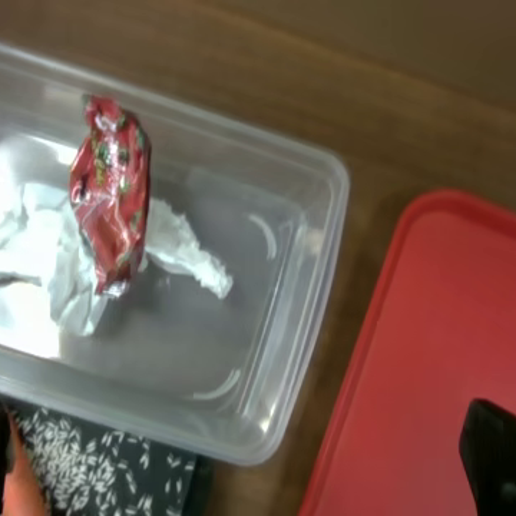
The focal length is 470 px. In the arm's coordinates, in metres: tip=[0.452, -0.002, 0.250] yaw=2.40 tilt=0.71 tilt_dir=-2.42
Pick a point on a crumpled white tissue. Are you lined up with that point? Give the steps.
Crumpled white tissue: pixel (16, 245)
Where the gripper would land if lowered vertically: (205, 390)
Gap right in the image ≈ -0.136 m
Gap up in the image ≈ 0.097 m
Image right, in the arm's axes = (cos(yaw), sin(yaw)) = (cos(2.40), sin(2.40)) = (-0.737, 0.675)
Image up, in the arm's axes = (-sin(yaw), cos(yaw)) = (-0.675, -0.737)
Move = gap right × image right + gap up × image up = -0.136 × (-0.737, 0.675) + 0.097 × (-0.675, -0.737) = (0.035, -0.163) m
New position = tip + move = (0.452, -0.002) + (0.035, -0.163) = (0.487, -0.165) m
Length of the move = √(0.035² + (-0.163)²) = 0.167 m
Lined up (within 0.02 m)? 0.167 ≥ 0.02, so no
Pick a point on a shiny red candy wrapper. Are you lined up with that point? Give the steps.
Shiny red candy wrapper: pixel (111, 187)
Where the gripper would land if lowered vertically: (205, 390)
Gap right in the image ≈ -0.067 m
Gap up in the image ≈ 0.130 m
Image right, in the arm's axes = (cos(yaw), sin(yaw)) = (cos(2.40), sin(2.40)) = (-0.737, 0.675)
Image up, in the arm's axes = (-sin(yaw), cos(yaw)) = (-0.675, -0.737)
Move = gap right × image right + gap up × image up = -0.067 × (-0.737, 0.675) + 0.130 × (-0.675, -0.737) = (-0.038, -0.141) m
New position = tip + move = (0.452, -0.002) + (-0.038, -0.141) = (0.414, -0.143) m
Length of the move = √((-0.038)² + (-0.141)²) = 0.146 m
Lined up (within 0.02 m)? 0.146 ≥ 0.02, so no
